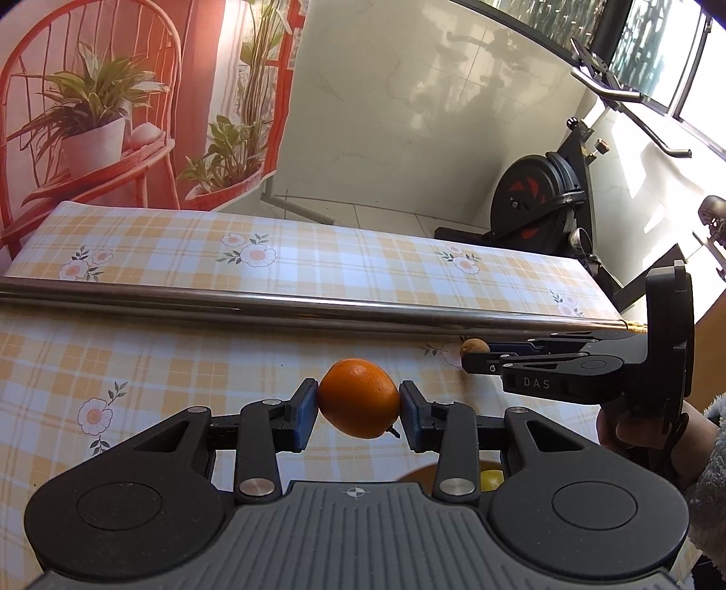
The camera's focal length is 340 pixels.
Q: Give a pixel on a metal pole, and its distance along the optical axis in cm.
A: (317, 309), 28.2 centimetres
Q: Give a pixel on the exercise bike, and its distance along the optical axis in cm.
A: (535, 209), 108.9 centimetres
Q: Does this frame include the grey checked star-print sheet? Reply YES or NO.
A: NO
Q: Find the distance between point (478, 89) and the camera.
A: Approx. 111.8 centimetres
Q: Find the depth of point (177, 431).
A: Approx. 8.2 centimetres
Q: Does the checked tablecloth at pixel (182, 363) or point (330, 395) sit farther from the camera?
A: The checked tablecloth at pixel (182, 363)
